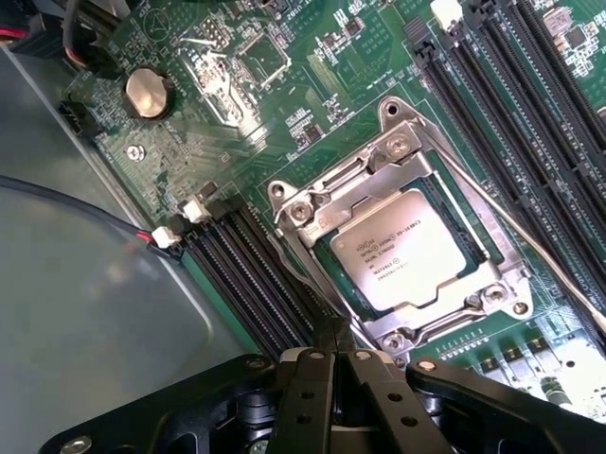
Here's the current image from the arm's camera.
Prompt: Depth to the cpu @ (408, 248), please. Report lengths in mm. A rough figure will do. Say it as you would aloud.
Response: one hundred forty-seven millimetres

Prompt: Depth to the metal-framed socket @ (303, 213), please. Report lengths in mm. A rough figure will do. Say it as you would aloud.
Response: one hundred fifty-six millimetres

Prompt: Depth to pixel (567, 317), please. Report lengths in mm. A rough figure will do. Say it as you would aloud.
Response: one hundred forty-seven millimetres

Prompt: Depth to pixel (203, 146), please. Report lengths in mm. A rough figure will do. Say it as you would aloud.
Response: one hundred sixty-four millimetres

